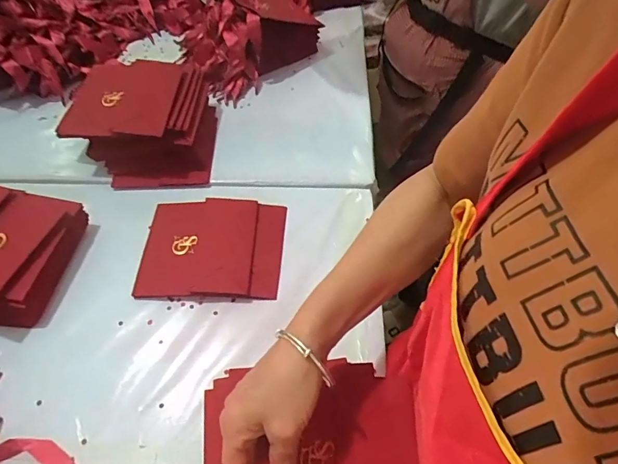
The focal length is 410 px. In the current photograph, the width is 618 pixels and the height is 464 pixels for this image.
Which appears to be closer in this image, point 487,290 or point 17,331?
point 487,290

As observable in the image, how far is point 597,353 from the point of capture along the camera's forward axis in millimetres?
140

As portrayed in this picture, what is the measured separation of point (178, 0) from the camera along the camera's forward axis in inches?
32.60

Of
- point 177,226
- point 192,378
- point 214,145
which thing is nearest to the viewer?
point 192,378

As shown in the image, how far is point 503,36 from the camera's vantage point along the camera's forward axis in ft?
2.095

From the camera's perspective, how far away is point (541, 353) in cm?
15.2

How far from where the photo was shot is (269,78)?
71.9 cm

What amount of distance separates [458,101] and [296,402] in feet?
1.997

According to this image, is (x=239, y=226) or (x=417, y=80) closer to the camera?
(x=239, y=226)

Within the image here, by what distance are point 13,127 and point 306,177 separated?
0.488m

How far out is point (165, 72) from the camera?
64.2 cm

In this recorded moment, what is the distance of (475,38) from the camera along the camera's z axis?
0.657 m

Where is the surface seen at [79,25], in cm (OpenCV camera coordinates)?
(-41.4, -37.3, 73.9)

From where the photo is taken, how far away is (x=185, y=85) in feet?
1.914

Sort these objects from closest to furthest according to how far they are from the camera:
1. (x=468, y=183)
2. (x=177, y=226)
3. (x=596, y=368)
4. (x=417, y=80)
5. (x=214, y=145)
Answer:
(x=596, y=368) < (x=468, y=183) < (x=177, y=226) < (x=214, y=145) < (x=417, y=80)

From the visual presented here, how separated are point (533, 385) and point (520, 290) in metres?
0.036

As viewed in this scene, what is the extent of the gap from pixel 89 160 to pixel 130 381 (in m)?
0.336

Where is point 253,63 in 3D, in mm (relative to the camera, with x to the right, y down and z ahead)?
(-96, -289, 701)

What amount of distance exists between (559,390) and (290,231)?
0.418 m

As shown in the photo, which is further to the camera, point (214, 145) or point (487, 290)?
point (214, 145)

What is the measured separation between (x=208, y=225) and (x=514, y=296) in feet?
1.404

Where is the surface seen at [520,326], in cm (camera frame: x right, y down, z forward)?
(8.4, 3.8, 16.2)

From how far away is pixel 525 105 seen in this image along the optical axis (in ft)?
0.678
